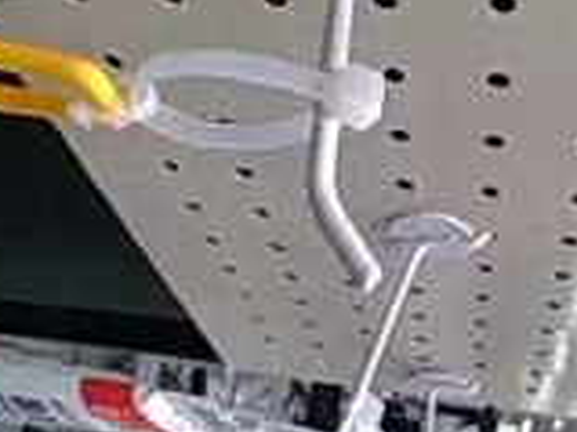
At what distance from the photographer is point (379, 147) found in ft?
0.835

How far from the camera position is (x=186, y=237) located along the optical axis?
349 mm

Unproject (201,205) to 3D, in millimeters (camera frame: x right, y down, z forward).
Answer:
(-35, -4, 317)

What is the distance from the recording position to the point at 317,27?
0.694 feet

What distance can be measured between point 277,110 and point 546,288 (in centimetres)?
14.4

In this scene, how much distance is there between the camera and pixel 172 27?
22.4 cm

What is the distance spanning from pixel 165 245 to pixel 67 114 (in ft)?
0.773

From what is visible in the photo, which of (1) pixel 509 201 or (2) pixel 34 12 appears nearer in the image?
(2) pixel 34 12

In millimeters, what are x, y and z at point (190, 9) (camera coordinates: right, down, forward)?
(-27, -57, 215)

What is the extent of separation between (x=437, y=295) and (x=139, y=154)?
147 mm

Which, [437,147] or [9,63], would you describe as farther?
[437,147]

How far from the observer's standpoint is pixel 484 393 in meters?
0.461

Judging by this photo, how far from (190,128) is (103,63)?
5.15 inches

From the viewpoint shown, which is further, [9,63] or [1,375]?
[1,375]

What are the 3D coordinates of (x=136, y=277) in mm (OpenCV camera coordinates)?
(-107, 44, 559)

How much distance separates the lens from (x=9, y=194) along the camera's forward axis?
486mm

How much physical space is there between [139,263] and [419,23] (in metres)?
0.367

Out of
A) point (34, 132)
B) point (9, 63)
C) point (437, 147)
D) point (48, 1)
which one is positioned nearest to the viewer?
point (9, 63)

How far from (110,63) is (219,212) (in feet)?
0.302

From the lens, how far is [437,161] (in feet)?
0.835

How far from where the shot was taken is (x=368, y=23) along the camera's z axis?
0.205m

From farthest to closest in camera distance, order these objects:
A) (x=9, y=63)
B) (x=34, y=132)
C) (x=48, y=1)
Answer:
(x=34, y=132)
(x=48, y=1)
(x=9, y=63)

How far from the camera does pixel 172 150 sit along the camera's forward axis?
0.284 meters
